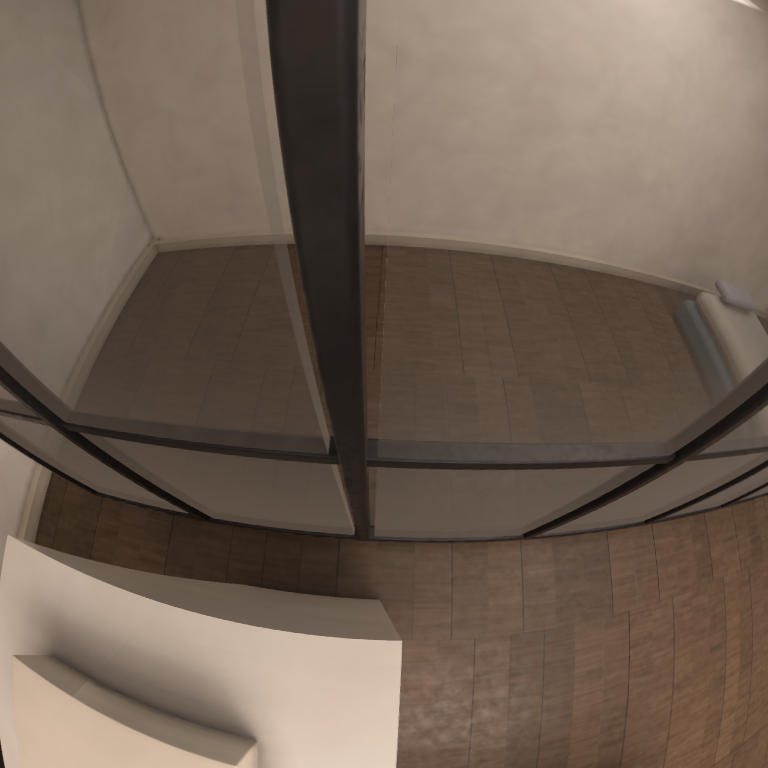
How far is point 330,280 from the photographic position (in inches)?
9.51

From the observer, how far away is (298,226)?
204 mm

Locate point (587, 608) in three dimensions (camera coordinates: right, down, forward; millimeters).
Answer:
(927, 1023, 1238)

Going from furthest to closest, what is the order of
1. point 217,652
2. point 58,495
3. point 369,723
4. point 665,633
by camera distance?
point 58,495
point 665,633
point 217,652
point 369,723

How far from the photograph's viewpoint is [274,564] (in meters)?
1.349

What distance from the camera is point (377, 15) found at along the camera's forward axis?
3.891 ft

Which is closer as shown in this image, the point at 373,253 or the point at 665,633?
the point at 665,633

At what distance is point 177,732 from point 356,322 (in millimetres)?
434

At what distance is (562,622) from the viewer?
1.213 meters

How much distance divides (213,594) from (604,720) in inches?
70.95

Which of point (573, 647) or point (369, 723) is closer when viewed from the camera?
point (369, 723)

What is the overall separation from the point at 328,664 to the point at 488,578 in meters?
1.300

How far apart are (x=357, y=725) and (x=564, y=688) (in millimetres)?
1516

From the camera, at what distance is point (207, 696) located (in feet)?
0.793

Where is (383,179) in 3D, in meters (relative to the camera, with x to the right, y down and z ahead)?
(-0.003, -1.348, 2.118)

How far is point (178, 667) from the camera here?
0.255 meters

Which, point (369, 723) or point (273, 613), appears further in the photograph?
point (273, 613)

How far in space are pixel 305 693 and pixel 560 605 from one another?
148.3cm

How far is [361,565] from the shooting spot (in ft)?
4.491

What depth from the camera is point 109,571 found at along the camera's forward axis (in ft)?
1.356

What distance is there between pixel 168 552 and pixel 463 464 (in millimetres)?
1493

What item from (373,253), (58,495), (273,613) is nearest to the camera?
(273,613)

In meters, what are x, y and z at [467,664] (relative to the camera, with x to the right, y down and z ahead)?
(0.342, 1.148, 1.138)
